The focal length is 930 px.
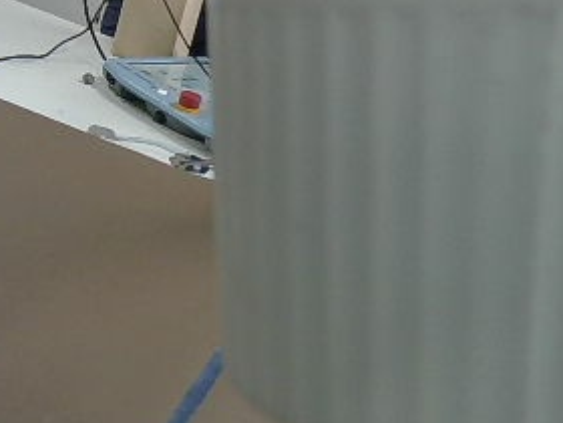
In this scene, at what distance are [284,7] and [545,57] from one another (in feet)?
0.078

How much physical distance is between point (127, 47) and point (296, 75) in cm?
133.6

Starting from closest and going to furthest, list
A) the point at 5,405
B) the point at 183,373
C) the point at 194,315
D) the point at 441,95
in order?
the point at 441,95, the point at 5,405, the point at 183,373, the point at 194,315

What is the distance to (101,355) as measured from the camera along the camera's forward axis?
506 mm

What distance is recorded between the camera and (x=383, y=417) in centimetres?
8.8

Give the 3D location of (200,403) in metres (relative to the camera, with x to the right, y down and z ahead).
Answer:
(-0.043, 0.101, 0.495)

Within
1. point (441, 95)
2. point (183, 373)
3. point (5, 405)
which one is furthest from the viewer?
point (183, 373)

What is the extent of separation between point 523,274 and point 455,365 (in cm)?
1.0

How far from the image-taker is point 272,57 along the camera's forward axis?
0.086 m

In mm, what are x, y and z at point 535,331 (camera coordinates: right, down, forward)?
(23, 11, 82)

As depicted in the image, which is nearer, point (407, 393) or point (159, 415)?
point (407, 393)

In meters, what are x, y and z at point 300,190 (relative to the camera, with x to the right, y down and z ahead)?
(0.002, -0.002, 0.087)

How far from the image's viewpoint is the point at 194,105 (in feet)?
3.826

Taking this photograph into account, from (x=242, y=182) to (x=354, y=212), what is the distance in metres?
0.014

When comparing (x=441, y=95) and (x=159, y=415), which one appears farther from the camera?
(x=159, y=415)

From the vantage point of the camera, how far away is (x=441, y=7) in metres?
0.076

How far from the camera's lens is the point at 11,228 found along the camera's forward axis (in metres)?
0.603

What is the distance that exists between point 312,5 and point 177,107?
3.607 ft

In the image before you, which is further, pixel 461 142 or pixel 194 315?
pixel 194 315

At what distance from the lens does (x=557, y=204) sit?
0.259ft

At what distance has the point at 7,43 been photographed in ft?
4.249

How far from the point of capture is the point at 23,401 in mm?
452
